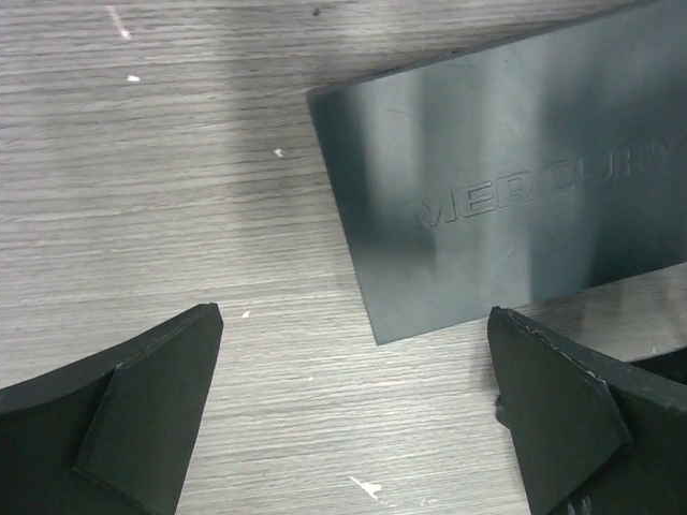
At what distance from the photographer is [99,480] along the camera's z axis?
8.3cm

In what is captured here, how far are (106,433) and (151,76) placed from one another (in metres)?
0.127

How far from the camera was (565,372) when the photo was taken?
92mm

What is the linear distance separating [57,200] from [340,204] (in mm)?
110

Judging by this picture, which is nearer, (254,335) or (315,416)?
(254,335)

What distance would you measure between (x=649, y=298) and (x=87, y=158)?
0.253 metres

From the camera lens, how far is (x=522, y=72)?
0.485 ft

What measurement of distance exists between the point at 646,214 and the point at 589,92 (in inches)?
2.12

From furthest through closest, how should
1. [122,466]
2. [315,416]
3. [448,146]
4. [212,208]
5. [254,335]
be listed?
1. [315,416]
2. [254,335]
3. [212,208]
4. [448,146]
5. [122,466]

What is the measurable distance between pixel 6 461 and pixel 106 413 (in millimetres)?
23

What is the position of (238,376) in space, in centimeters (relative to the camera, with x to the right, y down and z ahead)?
(-4.9, 5.6, 21.9)

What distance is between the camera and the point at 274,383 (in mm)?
222

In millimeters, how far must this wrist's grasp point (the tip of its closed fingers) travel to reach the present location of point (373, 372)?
83

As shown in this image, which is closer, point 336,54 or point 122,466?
point 122,466

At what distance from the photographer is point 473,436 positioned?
9.62 inches

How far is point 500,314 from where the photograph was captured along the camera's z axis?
13.7 centimetres

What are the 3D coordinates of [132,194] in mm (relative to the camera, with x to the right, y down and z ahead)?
(-81, -24, 182)

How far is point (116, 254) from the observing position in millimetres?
191

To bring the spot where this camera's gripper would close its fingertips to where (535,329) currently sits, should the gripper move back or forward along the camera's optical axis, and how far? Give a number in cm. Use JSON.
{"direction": "back", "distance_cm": 3.5}

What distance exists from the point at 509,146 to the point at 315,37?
7.8cm

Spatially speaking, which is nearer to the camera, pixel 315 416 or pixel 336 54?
pixel 336 54

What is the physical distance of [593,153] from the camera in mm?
160

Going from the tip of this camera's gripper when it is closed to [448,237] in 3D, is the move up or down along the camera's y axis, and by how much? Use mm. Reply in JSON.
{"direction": "up", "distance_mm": 26}

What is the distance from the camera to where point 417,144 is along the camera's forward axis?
0.155 m

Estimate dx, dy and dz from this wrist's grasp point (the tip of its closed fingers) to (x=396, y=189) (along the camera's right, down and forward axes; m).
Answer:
(0.016, -0.042, 0.011)

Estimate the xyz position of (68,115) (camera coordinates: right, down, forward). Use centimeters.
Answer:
(-9.8, -5.1, 16.9)

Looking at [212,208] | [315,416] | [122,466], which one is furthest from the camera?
[315,416]
